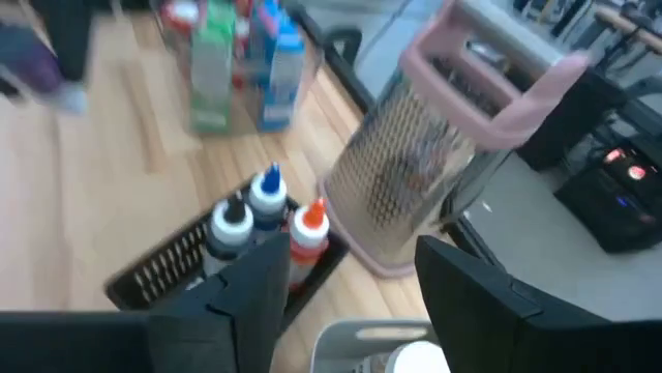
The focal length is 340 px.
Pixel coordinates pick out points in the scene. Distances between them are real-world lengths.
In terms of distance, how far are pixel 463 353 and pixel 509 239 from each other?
188.6 centimetres

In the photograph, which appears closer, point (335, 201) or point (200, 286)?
point (200, 286)

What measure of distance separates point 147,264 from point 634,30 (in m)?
2.651

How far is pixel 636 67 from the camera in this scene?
2377 mm

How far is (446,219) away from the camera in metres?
0.308

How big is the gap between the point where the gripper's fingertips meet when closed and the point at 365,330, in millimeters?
169

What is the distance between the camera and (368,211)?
335 mm

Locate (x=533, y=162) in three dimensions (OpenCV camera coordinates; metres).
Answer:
(1.360, -0.176, 2.211)

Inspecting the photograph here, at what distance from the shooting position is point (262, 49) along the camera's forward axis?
36.6 centimetres

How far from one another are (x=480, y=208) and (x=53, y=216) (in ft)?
6.081

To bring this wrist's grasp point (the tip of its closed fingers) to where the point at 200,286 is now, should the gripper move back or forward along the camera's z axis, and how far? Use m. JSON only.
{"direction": "back", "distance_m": 0.041}

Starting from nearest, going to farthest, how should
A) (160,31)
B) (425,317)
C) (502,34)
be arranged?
(502,34), (425,317), (160,31)

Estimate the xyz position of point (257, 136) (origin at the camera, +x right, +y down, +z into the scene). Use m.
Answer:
(-0.091, -0.067, 0.431)

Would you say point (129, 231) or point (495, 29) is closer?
point (495, 29)

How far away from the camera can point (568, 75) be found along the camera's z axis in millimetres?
211

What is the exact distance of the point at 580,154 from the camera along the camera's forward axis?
218.4 cm

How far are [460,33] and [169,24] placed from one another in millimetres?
342

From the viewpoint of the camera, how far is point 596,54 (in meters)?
2.357

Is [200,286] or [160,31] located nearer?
[200,286]

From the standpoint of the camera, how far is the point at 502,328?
6.3 centimetres

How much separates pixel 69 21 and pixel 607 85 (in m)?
2.532

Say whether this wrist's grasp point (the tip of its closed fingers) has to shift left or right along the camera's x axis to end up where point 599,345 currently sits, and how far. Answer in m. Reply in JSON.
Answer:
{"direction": "right", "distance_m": 0.025}

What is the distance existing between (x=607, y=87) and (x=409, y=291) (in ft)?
7.450

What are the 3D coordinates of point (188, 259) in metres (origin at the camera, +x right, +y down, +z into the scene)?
(-0.118, 0.060, 0.283)

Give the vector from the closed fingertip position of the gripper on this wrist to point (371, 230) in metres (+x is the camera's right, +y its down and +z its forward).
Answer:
(0.033, 0.023, 0.227)

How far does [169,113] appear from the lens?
1.347 feet

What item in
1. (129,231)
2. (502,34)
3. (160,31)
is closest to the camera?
(502,34)
